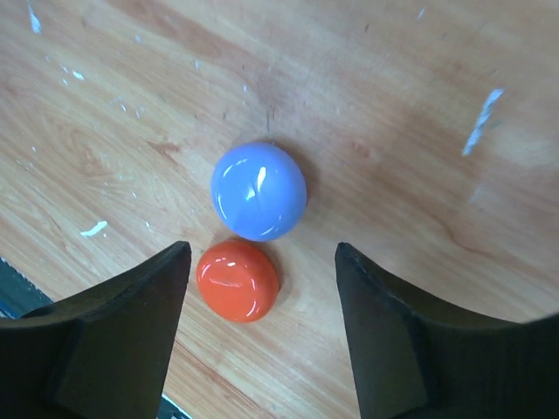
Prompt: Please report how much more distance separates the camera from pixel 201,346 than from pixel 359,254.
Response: Roughly 11.5cm.

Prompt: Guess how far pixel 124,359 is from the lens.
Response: Roughly 8.6cm.

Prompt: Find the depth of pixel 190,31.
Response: Roughly 16.8cm.

